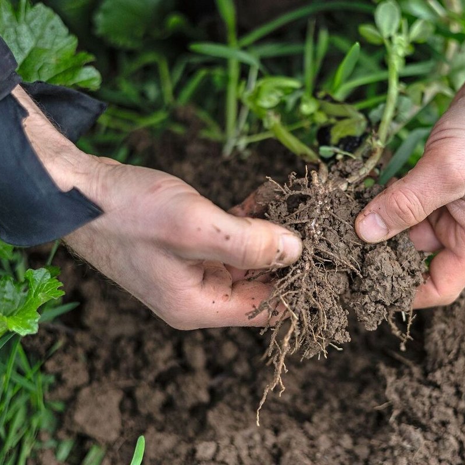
How far from the camera would you say the root is, in centimetres? Answer in JSON.
Answer:
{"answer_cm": 39.8}
What would the root measure tip to tip, in centimetres? Answer in JSON.
Answer:
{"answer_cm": 13.9}
What's the as-the-crow-flies distance from the root at pixel <333, 271> to the green plant stem at pixel <385, 120>, in centimetres? Answer in JSON.
Answer:
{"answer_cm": 11.1}
Tell me if the root would slide into a 3 centimeters opening without touching the sides. Answer in JSON.
Answer:
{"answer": false}
Can you tell how far the green plant stem at pixel <385, 120> is from the camera, in centimetres? Answer in JSON.
Answer:
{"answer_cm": 46.1}
The green plant stem at pixel <385, 120> width, in centimetres? Answer in JSON.
Answer:
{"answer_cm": 0.6}
